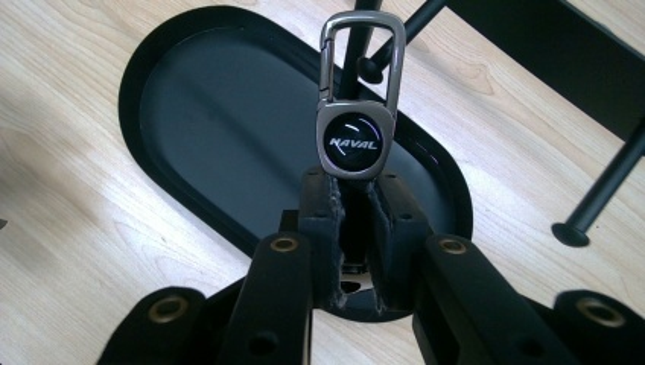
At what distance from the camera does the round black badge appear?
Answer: 0.079 metres.
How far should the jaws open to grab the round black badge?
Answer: 0.013 metres.
